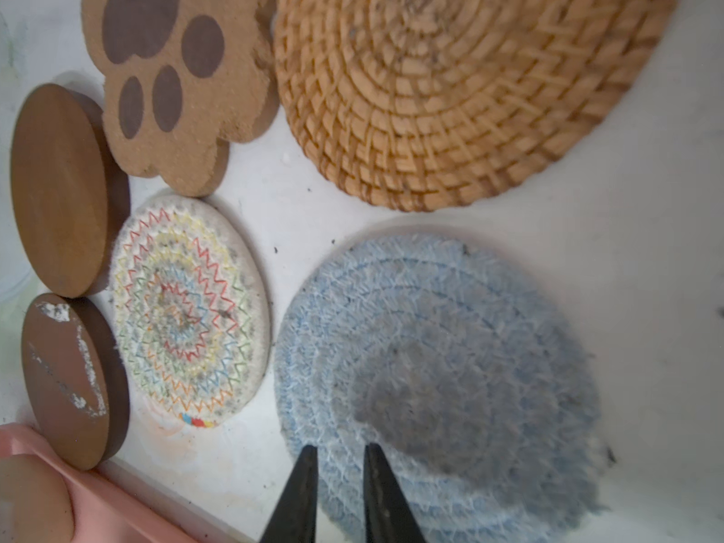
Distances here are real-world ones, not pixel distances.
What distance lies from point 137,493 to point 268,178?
0.202 metres

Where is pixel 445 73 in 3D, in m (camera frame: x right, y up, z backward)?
(0.022, 0.051, -0.089)

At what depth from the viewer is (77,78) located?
163mm

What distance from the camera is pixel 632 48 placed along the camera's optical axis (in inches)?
2.98

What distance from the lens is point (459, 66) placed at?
8.7 centimetres

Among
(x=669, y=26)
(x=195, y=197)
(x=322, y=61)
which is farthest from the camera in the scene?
(x=195, y=197)

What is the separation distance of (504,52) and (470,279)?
2.20 inches

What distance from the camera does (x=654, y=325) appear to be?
0.080 meters

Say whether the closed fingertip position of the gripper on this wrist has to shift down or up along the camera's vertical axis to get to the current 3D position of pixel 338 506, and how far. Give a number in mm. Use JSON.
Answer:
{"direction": "down", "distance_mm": 34}

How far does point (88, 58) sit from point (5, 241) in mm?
166

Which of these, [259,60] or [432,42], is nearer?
[432,42]

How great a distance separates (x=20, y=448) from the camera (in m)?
0.227

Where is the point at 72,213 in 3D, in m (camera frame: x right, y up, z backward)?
(-0.159, 0.030, -0.156)

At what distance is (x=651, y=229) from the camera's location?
0.079m

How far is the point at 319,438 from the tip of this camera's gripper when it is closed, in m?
0.030

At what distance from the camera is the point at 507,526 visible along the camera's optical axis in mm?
95

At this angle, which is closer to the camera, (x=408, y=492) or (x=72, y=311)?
(x=408, y=492)

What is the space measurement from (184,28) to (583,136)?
0.144m

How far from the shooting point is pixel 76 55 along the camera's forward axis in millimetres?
161

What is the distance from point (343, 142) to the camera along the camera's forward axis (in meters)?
0.101

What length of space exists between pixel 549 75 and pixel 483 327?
0.063 m

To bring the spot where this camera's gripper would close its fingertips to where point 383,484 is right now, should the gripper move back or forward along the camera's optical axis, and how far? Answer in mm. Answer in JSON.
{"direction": "back", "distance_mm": 18}

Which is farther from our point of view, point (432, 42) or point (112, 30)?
point (112, 30)

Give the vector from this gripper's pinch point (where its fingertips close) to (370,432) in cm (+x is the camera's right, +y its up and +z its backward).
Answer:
(1.1, 0.0, -1.8)

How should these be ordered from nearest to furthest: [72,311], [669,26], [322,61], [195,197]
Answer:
[669,26], [322,61], [195,197], [72,311]

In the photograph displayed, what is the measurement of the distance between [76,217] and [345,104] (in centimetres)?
16.1

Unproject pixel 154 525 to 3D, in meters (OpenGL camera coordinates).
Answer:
(-0.116, -0.131, -0.153)
